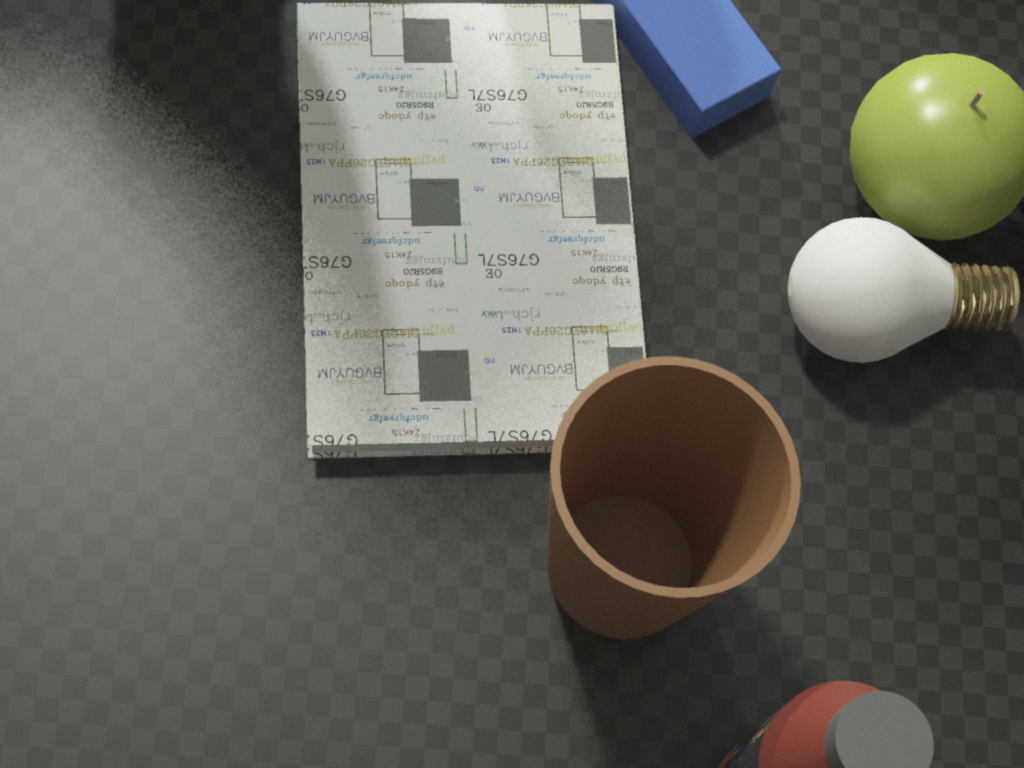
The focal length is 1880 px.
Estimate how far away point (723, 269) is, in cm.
75.1
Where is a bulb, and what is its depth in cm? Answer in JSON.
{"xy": [889, 291], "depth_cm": 69.6}
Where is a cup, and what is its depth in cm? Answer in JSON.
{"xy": [665, 494], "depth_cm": 69.8}
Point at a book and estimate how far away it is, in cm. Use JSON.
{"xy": [460, 223], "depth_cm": 72.9}
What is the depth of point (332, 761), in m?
0.666
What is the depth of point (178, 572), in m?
0.684
